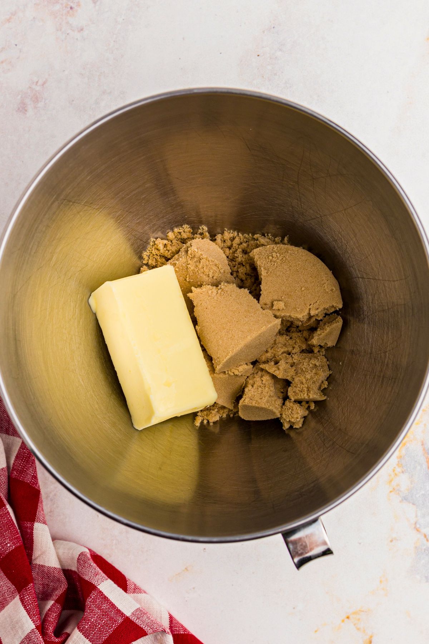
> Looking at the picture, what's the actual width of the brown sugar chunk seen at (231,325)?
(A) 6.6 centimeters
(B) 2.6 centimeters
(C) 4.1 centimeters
(C)
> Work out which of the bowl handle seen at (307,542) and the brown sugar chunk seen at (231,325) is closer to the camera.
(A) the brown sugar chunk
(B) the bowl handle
(B)
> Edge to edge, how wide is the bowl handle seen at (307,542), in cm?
2.1 centimeters
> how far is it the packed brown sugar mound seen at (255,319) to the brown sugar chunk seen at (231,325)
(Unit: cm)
1.4 centimeters
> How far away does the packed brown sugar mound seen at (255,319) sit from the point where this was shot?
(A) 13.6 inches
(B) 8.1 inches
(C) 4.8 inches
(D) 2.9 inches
(A)
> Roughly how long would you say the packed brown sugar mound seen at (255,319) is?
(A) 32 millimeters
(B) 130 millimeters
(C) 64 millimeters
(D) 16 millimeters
(B)
